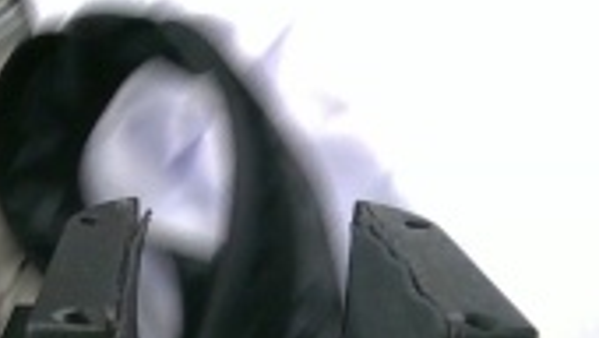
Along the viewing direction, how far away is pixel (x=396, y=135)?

0.190 m

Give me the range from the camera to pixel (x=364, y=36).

0.202 m

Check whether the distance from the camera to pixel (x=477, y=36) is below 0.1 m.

no

